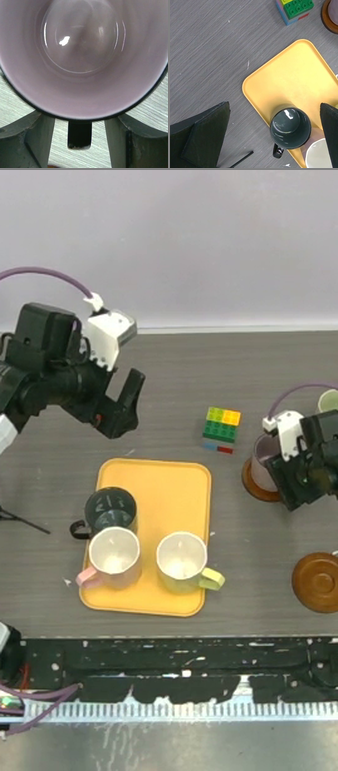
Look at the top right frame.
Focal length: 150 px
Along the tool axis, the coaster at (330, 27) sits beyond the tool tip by 298 millimeters.
